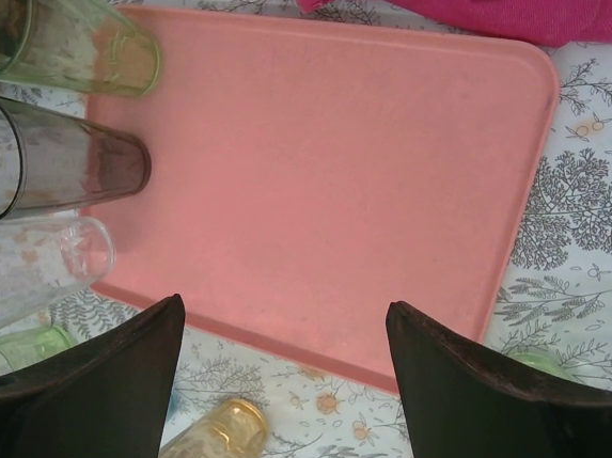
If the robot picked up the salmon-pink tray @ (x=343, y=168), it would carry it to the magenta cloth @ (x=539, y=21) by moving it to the right in the frame.
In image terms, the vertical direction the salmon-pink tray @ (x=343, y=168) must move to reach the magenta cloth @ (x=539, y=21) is up.
